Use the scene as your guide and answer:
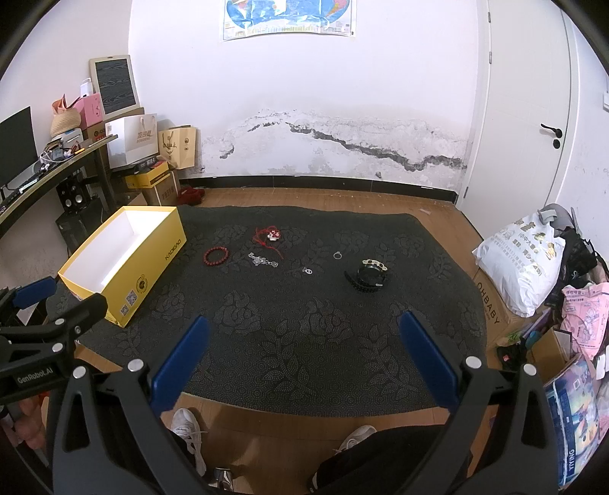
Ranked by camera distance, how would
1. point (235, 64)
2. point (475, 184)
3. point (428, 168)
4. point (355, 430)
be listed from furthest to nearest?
point (428, 168), point (475, 184), point (235, 64), point (355, 430)

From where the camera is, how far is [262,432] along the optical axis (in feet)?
1.829

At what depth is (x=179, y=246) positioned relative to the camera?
0.553 meters

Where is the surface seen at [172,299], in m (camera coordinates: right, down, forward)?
(-0.286, 0.108, 0.428)

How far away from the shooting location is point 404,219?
689 mm

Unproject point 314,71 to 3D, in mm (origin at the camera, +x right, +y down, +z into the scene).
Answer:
(58, -1258, 1294)

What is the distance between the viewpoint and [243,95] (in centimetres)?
141.3

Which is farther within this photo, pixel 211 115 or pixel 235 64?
pixel 211 115

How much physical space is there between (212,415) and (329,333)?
576 millimetres

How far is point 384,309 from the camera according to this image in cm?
42.6

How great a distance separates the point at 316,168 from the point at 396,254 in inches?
54.45

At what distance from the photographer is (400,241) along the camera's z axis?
597 millimetres

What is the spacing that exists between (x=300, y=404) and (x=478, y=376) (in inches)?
12.04

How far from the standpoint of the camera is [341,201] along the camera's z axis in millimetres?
1710

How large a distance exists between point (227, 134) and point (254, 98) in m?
0.361

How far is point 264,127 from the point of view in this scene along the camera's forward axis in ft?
5.168

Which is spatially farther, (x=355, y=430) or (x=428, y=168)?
(x=428, y=168)

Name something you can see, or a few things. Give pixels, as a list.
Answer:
- bracelet [217, 256]
